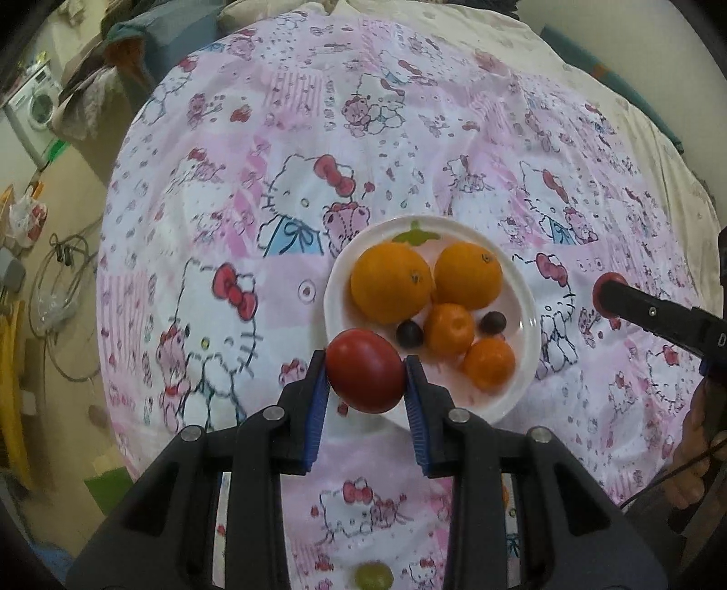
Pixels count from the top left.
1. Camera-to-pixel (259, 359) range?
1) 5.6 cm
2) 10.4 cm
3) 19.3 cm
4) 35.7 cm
3) 19.3 cm
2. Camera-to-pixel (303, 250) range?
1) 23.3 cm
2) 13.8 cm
1) 23.3 cm
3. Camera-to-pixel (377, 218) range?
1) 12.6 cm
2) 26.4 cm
2) 26.4 cm
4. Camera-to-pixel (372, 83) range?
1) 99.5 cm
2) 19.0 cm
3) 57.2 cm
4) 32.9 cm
4) 32.9 cm
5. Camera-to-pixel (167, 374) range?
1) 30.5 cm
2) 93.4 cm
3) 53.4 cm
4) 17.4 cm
4) 17.4 cm
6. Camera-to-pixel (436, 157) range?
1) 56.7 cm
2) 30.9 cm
2) 30.9 cm
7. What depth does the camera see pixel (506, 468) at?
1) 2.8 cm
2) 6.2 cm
2) 6.2 cm
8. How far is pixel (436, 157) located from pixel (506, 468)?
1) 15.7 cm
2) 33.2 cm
2) 33.2 cm
